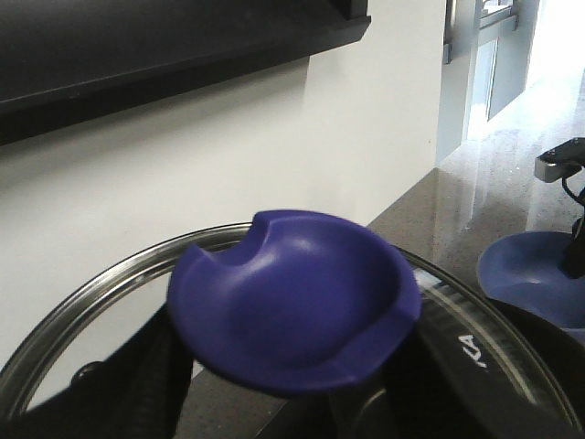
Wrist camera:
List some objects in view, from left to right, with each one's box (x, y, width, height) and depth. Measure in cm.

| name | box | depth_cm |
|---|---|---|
| blue bowl | [167, 210, 253, 185] | 11.8 |
| blue bowl | [477, 231, 108, 112] | 55.1 |

